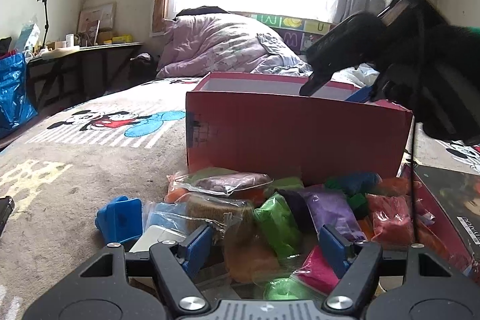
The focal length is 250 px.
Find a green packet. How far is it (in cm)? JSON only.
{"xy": [277, 224], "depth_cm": 17.8}
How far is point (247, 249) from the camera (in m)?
0.174
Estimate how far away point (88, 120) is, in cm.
45.9
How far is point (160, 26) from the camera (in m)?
1.510
